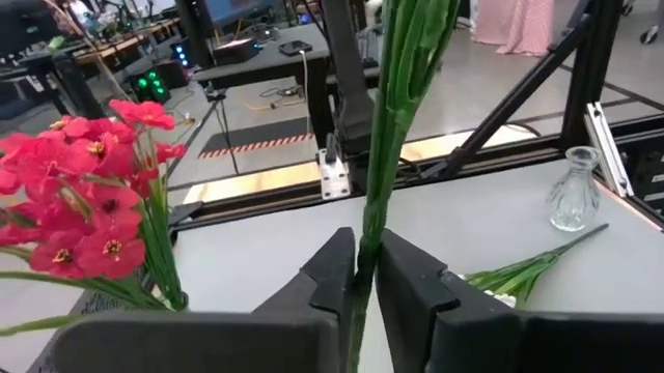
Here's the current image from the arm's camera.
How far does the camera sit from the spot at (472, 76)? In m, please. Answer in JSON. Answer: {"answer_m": 3.541}
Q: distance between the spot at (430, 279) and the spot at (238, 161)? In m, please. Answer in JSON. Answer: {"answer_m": 2.762}
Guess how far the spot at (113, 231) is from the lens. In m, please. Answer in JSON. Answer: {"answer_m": 0.223}
